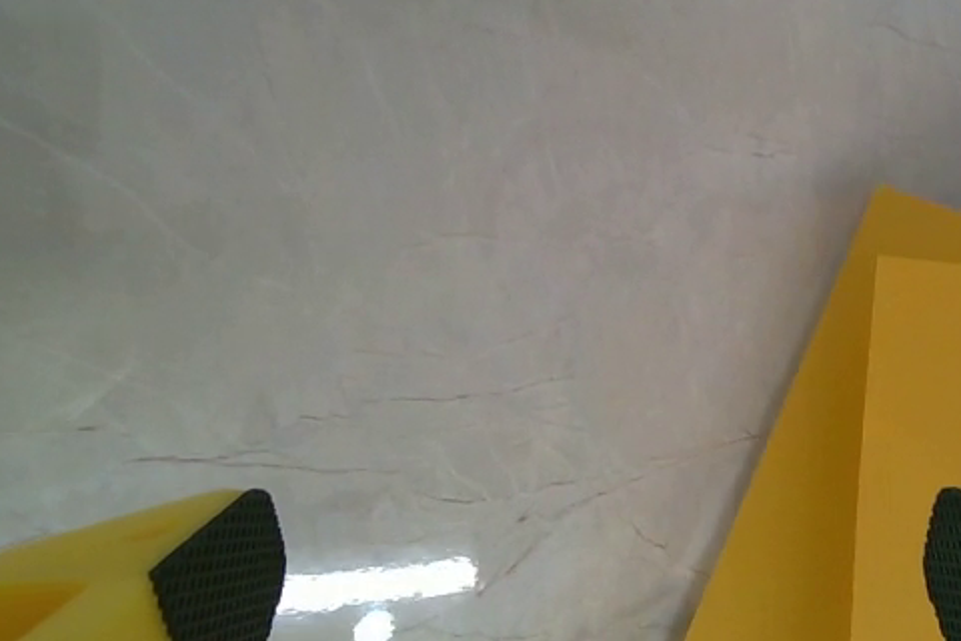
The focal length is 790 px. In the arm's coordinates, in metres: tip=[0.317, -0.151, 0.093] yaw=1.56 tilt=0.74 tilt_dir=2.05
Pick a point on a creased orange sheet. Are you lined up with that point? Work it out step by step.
Creased orange sheet: pixel (769, 639)
Spot straight below the gripper: (356, 375)
Gap right in the image ≈ 0.095 m
Gap up in the image ≈ -0.084 m
Image right, in the arm's axes = (cos(yaw), sin(yaw)) = (cos(1.56), sin(1.56)) = (0.011, 1.000)
Image up, in the arm's axes = (-sin(yaw), cos(yaw)) = (-1.000, 0.011)
Move = gap right × image right + gap up × image up = 0.095 × (0.011, 1.000) + (-0.084) × (-1.000, 0.011) = (0.085, 0.094) m
New position = tip + move = (0.317, -0.151) + (0.085, 0.094) = (0.402, -0.057) m
Distance to move = √(0.085² + 0.094²) = 0.127 m
Lined up (within 0.02 m)? 0.127 ≥ 0.02, so no
